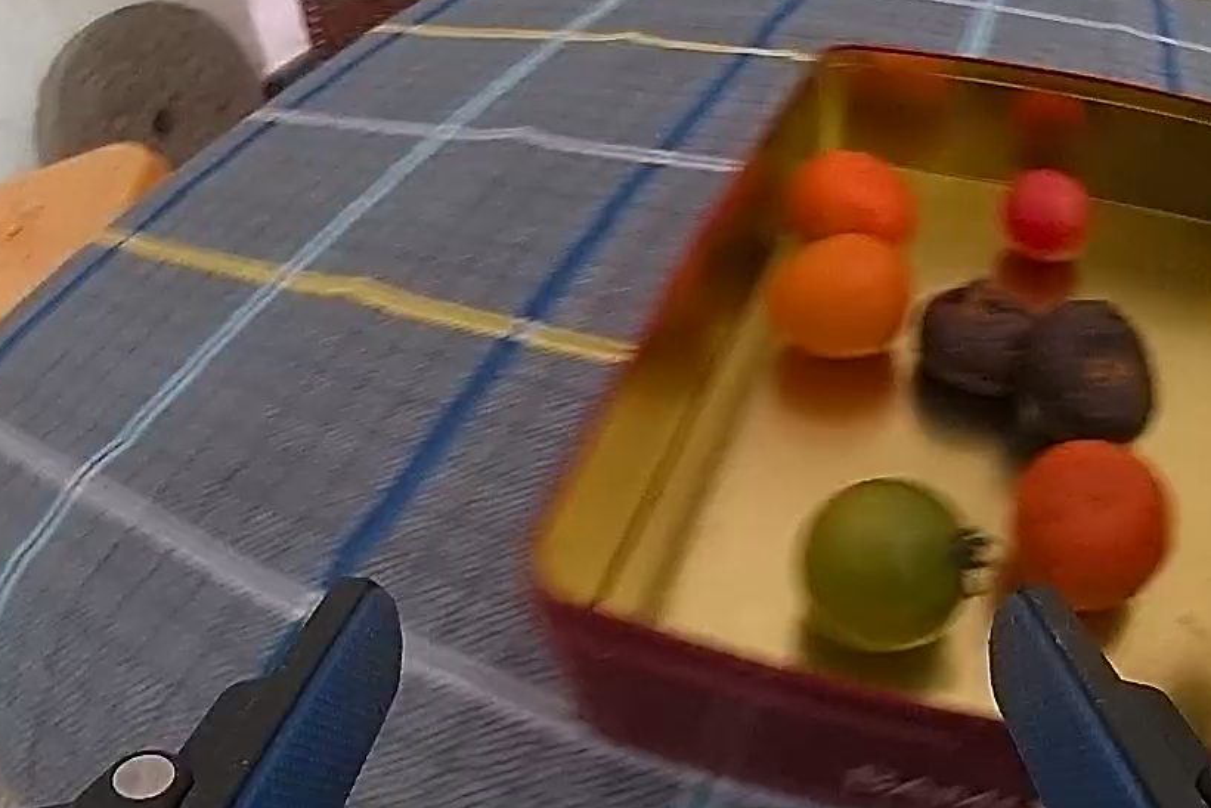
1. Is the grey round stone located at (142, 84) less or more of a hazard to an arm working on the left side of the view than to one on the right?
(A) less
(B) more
(B) more
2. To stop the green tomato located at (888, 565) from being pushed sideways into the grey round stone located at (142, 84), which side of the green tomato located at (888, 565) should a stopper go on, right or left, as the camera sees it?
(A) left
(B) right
(A) left
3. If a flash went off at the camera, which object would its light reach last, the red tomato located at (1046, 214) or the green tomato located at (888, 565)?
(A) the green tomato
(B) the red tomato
(B) the red tomato
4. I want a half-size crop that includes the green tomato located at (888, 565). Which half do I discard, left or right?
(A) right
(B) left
(B) left
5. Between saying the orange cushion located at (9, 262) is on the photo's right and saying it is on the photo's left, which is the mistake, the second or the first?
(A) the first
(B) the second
(A) the first
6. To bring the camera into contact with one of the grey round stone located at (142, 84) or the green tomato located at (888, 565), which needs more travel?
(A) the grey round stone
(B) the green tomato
(A) the grey round stone
